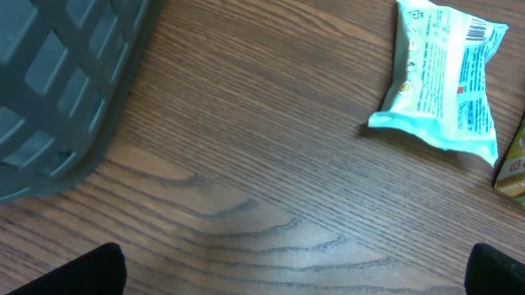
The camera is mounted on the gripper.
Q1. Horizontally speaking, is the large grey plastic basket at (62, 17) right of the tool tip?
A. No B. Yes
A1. A

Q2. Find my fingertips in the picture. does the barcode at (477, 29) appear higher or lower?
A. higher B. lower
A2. A

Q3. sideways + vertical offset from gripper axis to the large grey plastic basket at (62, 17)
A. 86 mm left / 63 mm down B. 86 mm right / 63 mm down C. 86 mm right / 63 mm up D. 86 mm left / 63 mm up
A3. D

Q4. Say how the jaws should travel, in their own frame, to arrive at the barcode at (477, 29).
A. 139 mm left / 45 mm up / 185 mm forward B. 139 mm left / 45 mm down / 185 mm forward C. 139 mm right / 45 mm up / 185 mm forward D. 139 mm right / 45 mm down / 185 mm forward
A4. C

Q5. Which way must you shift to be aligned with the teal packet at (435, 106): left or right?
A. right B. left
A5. A

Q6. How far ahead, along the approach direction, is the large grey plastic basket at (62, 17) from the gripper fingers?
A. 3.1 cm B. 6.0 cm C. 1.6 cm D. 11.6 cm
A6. B

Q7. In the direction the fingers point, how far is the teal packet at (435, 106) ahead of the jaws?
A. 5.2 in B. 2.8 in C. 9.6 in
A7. A

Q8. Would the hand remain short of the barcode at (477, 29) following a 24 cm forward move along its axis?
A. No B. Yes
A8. A

